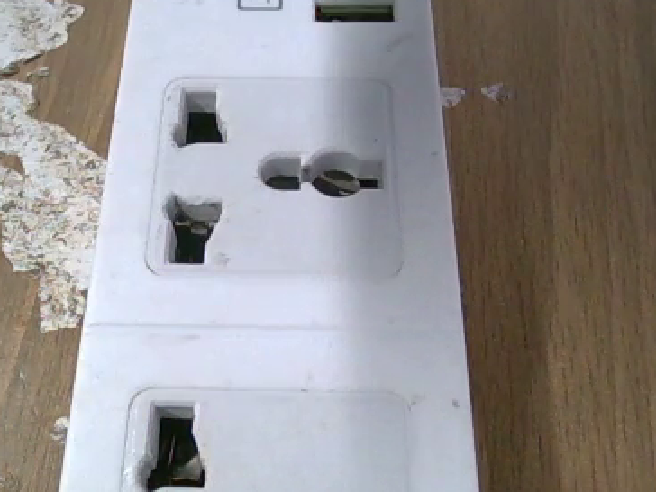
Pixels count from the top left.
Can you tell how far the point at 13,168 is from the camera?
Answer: About 5.3 in.
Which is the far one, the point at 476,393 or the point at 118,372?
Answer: The point at 476,393, I'd say.
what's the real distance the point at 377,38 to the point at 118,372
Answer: ~2.6 in
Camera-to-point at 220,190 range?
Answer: Approximately 3.9 in.
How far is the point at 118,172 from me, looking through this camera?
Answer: Roughly 3.9 in.
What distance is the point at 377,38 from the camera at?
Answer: Around 4.5 in.
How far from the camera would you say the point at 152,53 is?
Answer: 4.4 in or so.
